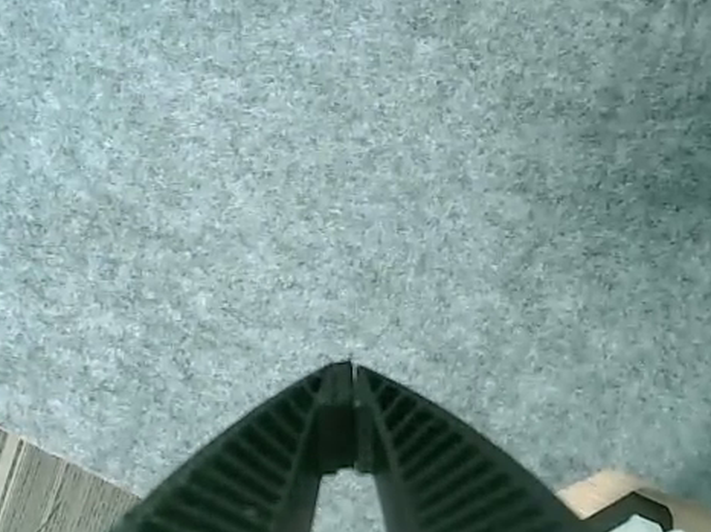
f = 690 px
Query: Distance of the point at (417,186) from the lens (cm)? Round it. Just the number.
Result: 23
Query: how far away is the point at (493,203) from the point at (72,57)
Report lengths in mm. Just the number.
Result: 152
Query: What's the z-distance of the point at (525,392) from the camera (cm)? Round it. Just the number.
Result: 23
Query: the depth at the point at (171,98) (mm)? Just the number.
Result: 238
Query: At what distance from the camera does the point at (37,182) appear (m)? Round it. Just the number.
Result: 0.25
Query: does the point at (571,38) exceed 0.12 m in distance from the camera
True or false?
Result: True
